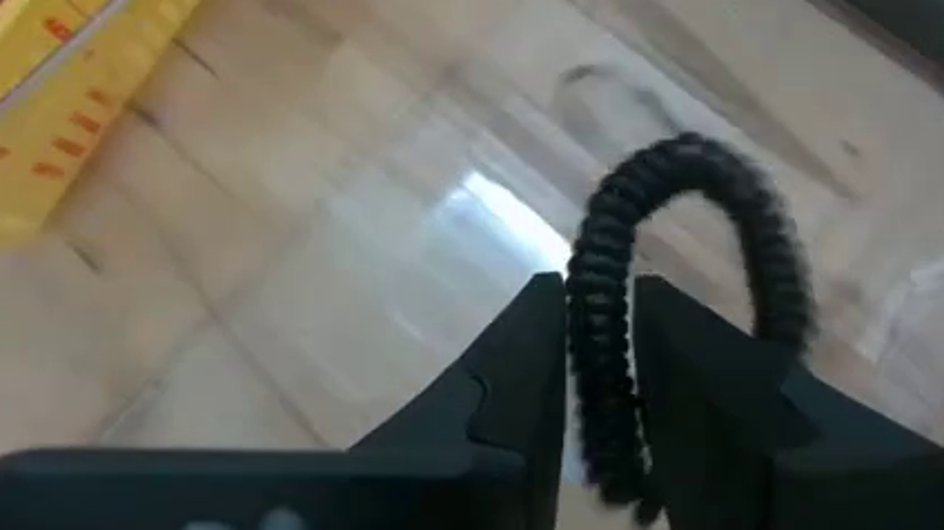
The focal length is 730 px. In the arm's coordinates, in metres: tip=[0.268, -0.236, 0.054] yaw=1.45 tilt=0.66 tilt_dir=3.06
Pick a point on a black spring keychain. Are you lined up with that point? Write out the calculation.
Black spring keychain: pixel (604, 295)
Where the gripper would land, going straight down: (598, 299)
Gap right in the image: about 0.000 m
Gap up in the image: about -0.001 m
Image right, in the arm's axes = (cos(yaw), sin(yaw)) = (cos(1.45), sin(1.45)) = (0.121, 0.993)
Image up, in the arm's axes = (-sin(yaw), cos(yaw)) = (-0.993, 0.121)
Move = gap right * image right + gap up * image up = 0.000 * (0.121, 0.993) + (-0.001) * (-0.993, 0.121) = (0.001, 0.000) m
New position = tip + move = (0.268, -0.236) + (0.001, 0.000) = (0.269, -0.236) m
Length of the move = sqrt(0.001^2 + 0.000^2) = 0.001 m
Lined up (within 0.02 m)? 0.001 < 0.02, so yes
